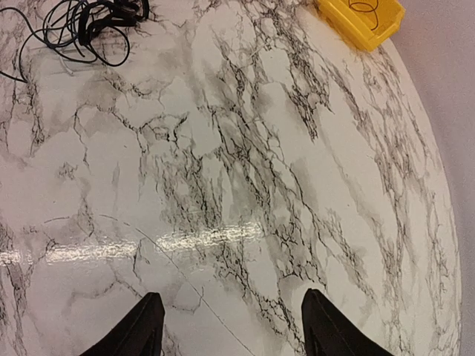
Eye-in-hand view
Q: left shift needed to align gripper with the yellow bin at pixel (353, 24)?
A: no
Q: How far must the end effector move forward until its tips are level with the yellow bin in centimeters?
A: approx. 31.9 cm
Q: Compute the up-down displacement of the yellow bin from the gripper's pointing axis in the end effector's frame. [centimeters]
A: 15.9 cm up
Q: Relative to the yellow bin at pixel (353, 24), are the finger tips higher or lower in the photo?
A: lower
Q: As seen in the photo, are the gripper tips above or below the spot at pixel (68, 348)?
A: above
